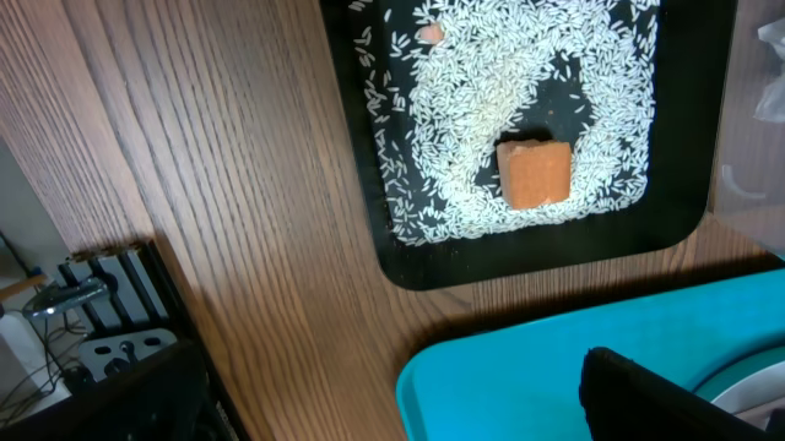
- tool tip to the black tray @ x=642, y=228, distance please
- roughly 23.7cm
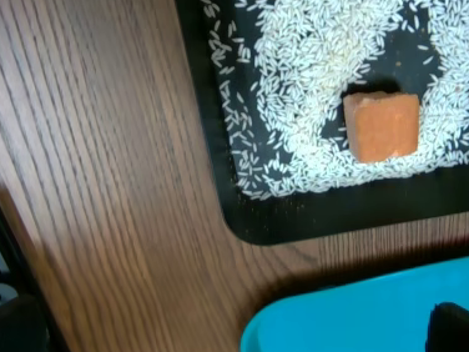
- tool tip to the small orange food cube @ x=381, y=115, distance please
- roughly 16.4cm
